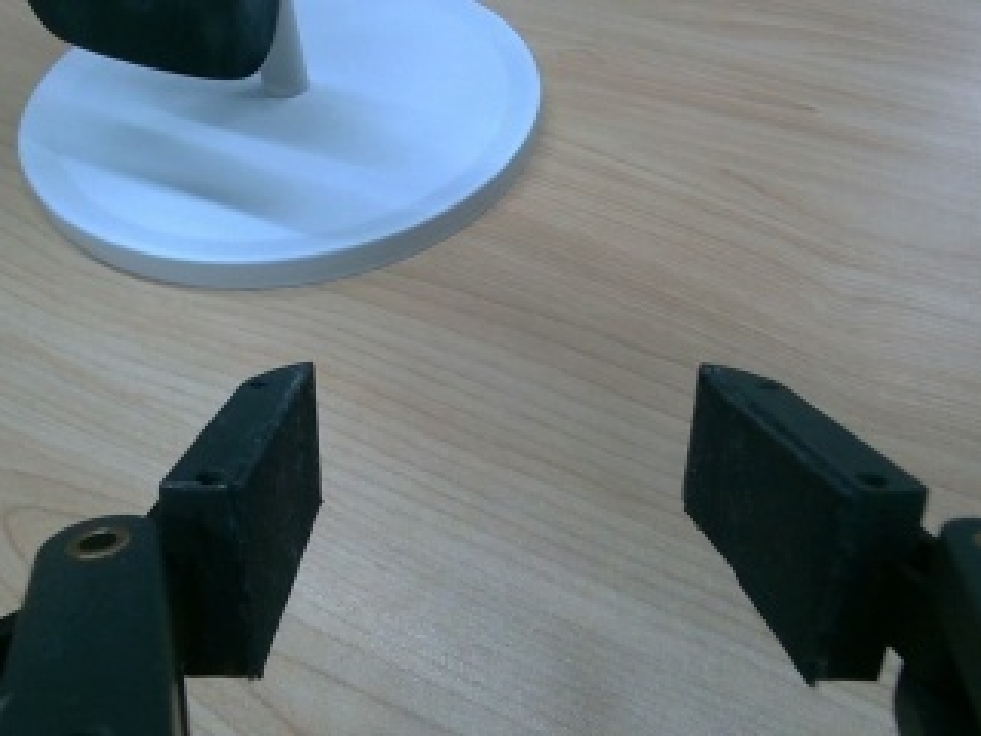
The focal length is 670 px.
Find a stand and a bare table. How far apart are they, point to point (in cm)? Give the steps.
Stand: at (305, 170), depth ~ 24.1 cm
Bare table: at (792, 185), depth ~ 24.6 cm
Difference in the image plane ~ 18.0 cm
Depth difference = 24.6 - 24.1 = 0.5 cm
Distance = sqrt(difference in the image plane**2 + depth difference**2) = sqrt(18.0**2 + 0.5**2) = 18.0 cm
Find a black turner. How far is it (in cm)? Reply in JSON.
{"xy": [157, 35], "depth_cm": 19.5}
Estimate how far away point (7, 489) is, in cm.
17.8
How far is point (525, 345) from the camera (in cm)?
20.4
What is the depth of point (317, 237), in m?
0.219
